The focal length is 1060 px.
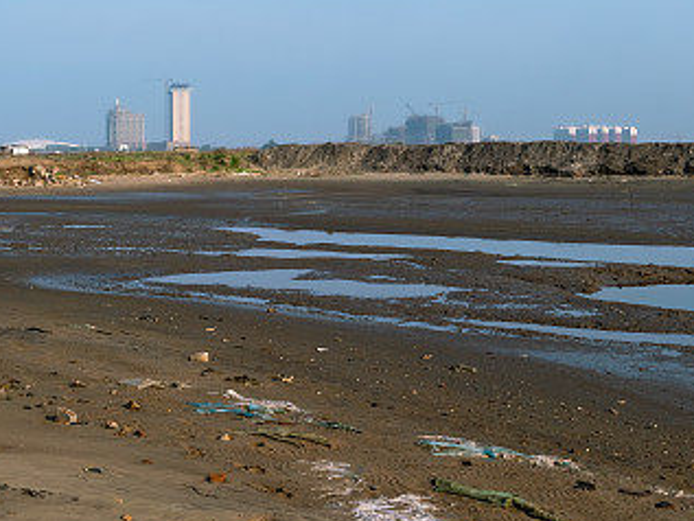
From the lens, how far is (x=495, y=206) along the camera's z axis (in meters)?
44.6

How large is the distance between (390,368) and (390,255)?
1324 centimetres

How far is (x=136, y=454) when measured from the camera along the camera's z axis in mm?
8319

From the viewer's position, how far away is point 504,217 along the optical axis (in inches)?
1507

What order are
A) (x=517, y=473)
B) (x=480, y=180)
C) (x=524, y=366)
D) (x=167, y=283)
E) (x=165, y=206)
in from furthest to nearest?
(x=480, y=180), (x=165, y=206), (x=167, y=283), (x=524, y=366), (x=517, y=473)

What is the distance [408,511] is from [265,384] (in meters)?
4.29

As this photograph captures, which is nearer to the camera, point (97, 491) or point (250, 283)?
point (97, 491)

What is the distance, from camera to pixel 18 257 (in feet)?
81.0

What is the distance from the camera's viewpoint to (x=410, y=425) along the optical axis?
32.8 ft

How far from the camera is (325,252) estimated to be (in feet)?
87.3

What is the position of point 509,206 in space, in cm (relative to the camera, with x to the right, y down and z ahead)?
(678, -228, 4453)

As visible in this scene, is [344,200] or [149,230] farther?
[344,200]

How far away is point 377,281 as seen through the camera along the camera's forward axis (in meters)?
21.1

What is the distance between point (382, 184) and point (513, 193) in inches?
568

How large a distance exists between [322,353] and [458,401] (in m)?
2.76

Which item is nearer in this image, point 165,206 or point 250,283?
point 250,283

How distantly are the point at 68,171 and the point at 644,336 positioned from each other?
57.8m

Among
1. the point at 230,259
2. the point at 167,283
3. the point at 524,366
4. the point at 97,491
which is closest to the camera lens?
the point at 97,491

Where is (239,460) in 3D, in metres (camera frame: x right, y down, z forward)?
(-0.83, 1.53, 8.38)

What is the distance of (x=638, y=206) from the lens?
147 feet

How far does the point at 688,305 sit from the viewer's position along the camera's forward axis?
18.4 meters

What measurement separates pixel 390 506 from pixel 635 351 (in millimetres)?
7568

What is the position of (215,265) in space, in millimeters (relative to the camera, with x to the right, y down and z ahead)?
(-2913, 99, 23722)
